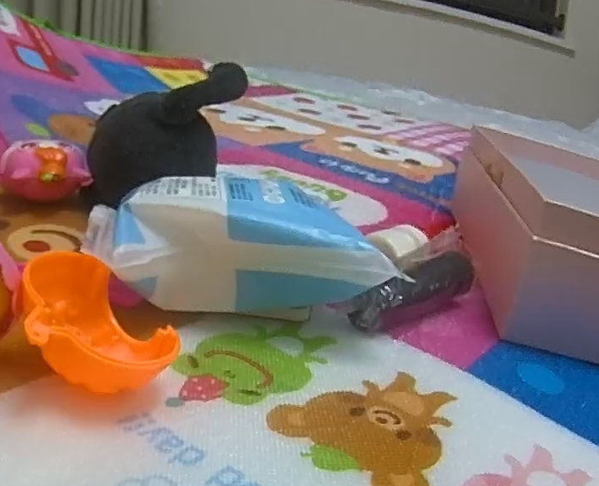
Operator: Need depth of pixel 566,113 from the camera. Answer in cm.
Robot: 226.9 centimeters
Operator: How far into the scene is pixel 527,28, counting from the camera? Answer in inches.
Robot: 86.9 inches
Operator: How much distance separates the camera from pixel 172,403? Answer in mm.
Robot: 196 millimeters
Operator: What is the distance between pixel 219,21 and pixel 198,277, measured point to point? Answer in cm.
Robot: 198.2 centimeters
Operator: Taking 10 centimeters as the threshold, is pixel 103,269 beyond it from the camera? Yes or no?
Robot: Yes
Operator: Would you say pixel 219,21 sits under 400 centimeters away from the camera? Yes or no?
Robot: Yes
